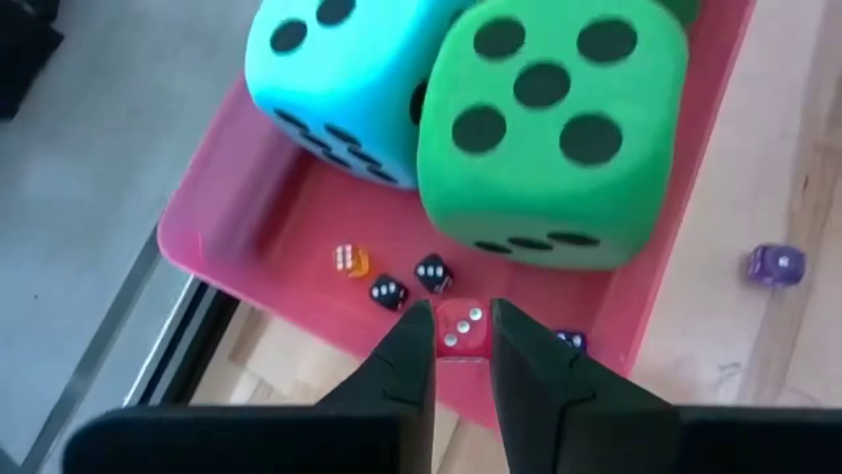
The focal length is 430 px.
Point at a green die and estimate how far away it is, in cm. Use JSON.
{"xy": [553, 132], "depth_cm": 12.3}
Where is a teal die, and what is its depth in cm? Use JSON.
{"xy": [349, 66], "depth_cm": 15.1}
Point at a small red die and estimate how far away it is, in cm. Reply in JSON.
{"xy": [459, 336], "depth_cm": 9.6}
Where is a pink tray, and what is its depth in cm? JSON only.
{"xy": [274, 200], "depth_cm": 23.1}
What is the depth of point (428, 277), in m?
0.193
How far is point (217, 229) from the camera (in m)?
0.197
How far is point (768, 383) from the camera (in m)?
0.157
